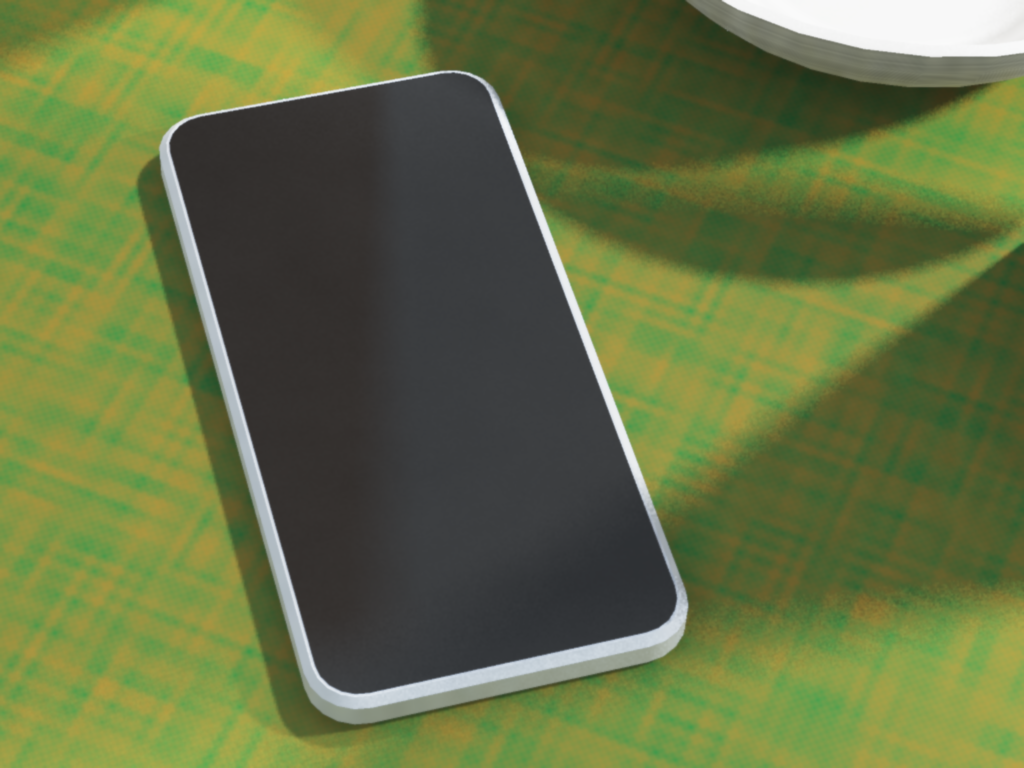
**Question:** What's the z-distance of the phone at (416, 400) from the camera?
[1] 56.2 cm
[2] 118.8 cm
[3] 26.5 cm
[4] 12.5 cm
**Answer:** [1] 56.2 cm

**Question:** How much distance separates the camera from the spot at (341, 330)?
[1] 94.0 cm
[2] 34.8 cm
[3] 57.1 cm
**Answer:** [3] 57.1 cm

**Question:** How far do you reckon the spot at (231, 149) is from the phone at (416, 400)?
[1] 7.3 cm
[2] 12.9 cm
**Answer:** [1] 7.3 cm

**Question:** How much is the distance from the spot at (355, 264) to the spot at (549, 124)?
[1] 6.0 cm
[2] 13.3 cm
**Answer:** [1] 6.0 cm

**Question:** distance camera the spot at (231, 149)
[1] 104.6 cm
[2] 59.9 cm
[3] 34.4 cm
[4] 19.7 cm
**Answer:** [2] 59.9 cm

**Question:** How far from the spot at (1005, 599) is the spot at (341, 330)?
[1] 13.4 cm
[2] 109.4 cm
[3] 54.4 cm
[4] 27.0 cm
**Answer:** [1] 13.4 cm

